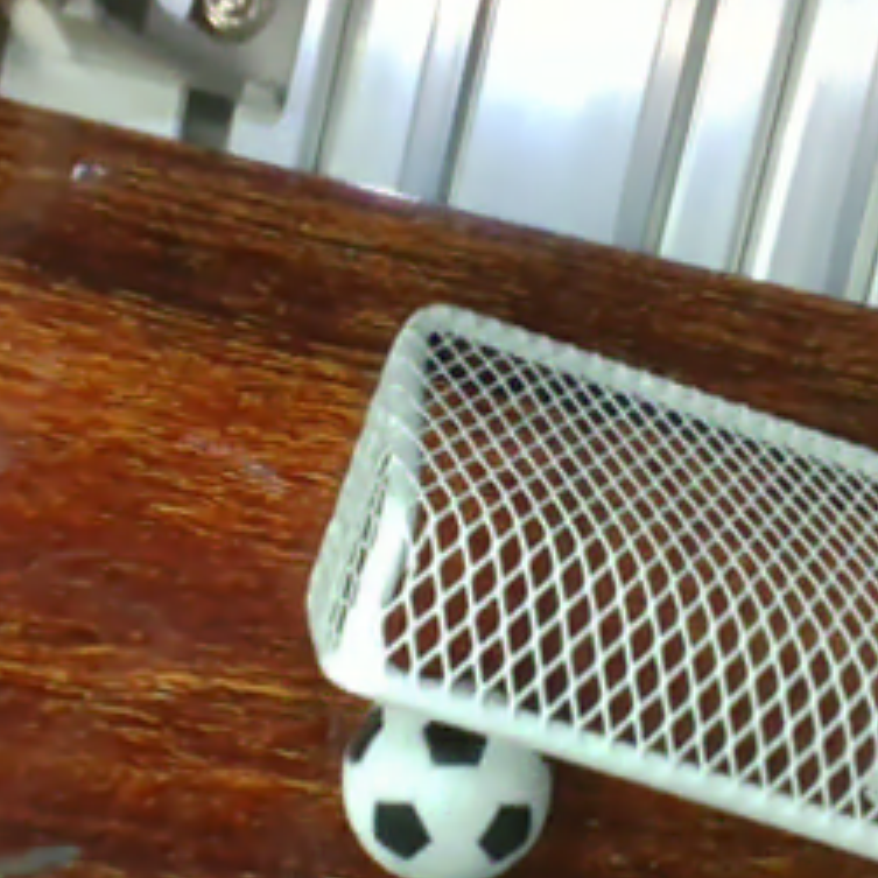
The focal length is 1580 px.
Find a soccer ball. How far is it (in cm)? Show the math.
Position in the image: (445, 792)
Edge pixels: (343, 776), (537, 836)
Span in the image = √((537 − 343)² + (836 − 776)²) = 203 px
Actual span ≈ 3.3 cm
Depth = focal length × actual span ÷ span in the image = 1580 × 3.3 ÷ 203 = 25.7 cm
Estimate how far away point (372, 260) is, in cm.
27.9
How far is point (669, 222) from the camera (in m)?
0.286
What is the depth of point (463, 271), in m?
0.281
